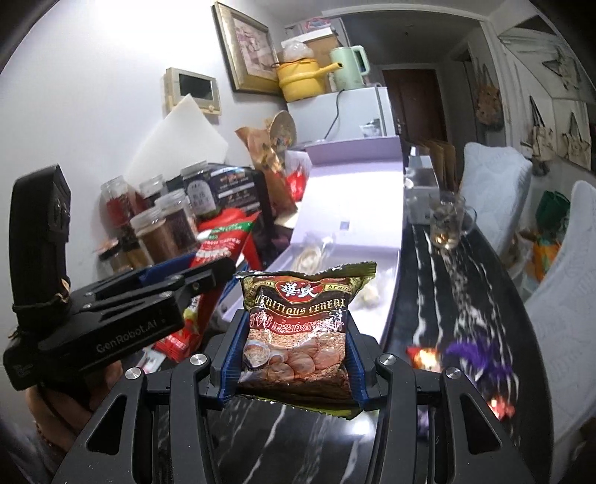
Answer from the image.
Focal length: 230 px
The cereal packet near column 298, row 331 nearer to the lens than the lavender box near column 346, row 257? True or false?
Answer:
True
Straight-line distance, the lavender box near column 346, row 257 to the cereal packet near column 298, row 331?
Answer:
Approx. 0.341 m
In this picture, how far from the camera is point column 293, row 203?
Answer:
Approx. 0.561 m
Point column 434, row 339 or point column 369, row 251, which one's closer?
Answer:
Point column 434, row 339
